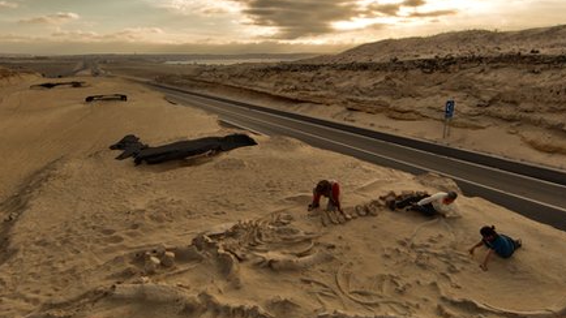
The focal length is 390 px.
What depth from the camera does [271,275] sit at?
7.37 m

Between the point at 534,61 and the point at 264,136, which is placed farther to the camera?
the point at 534,61

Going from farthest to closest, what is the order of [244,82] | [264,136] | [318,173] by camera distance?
[244,82], [264,136], [318,173]

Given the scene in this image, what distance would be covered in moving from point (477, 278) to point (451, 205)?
2721 mm

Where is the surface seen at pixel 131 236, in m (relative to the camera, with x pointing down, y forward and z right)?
(1.87, 9.06, -3.68)

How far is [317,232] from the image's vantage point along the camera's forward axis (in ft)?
29.9

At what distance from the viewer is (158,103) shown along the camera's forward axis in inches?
1444

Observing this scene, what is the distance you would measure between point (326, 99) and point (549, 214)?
26.3 meters

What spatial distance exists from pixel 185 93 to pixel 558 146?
1760 inches

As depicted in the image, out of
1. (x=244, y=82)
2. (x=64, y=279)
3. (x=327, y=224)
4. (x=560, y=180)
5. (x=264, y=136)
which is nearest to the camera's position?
(x=64, y=279)

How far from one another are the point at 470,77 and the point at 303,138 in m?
15.4

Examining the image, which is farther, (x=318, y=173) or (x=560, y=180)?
(x=560, y=180)

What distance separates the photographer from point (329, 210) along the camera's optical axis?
1007cm

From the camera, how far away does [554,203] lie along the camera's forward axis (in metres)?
14.0

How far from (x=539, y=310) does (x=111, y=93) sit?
4866 centimetres

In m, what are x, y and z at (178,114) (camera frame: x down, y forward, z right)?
(-3.44, 29.22, -8.05)

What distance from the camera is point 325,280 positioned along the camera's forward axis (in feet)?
23.8

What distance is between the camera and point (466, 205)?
11545 mm

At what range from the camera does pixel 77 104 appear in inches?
1403

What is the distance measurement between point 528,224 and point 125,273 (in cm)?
999

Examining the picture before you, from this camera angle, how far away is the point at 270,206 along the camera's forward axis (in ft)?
35.6

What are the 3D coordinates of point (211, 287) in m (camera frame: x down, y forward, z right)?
(2.29, 6.83, -1.28)

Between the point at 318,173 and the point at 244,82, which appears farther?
the point at 244,82
